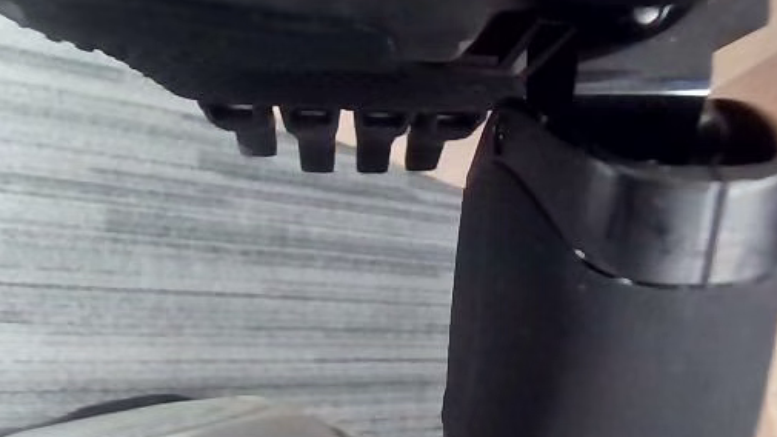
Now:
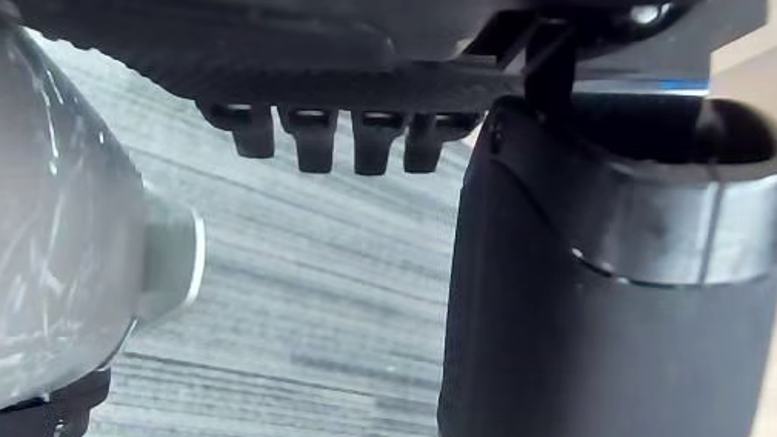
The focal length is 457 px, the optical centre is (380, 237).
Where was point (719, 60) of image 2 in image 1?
[721, 60]
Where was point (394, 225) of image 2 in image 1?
[409, 289]
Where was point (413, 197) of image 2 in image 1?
[422, 253]
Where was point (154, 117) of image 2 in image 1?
[140, 250]
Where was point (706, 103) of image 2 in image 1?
on the gripper
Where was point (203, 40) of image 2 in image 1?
on the gripper
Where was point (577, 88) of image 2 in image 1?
on the gripper
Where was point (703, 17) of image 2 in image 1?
on the gripper
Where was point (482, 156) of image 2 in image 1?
on the gripper
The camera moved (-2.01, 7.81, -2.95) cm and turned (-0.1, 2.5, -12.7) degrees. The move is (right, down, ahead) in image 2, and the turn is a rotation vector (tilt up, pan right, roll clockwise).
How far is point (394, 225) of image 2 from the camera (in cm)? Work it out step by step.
Match in image 1: (409, 289)
Lens distortion: small
Corrected for the turn = (409, 289) rotated by (0.1, -2.5, 12.7) degrees = (377, 291)
Parallax in y = 291 - 225 = 66 px
Pixels from centre = 291 - 237 = 54 px
Depth = (focal length * move down - pixels from centre * move ahead) / parallax = (457 * 7.81 - 54 * (-2.95)) / 66 = (3569.17 - (-159.3)) / 66 = 3728.47 / 66 = 56.5 cm
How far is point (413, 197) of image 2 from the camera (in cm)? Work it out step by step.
Match in image 1: (422, 253)
Lens distortion: small
Corrected for the turn = (422, 253) rotated by (0.1, -2.5, 12.7) degrees = (398, 259)
Parallax in y = 259 - 197 = 62 px
Pixels from centre = 259 - 237 = 22 px
Depth = (focal length * move down - pixels from centre * move ahead) / parallax = (457 * 7.81 - 22 * (-2.95)) / 62 = (3569.17 - (-64.9)) / 62 = 3634.07 / 62 = 58.6 cm
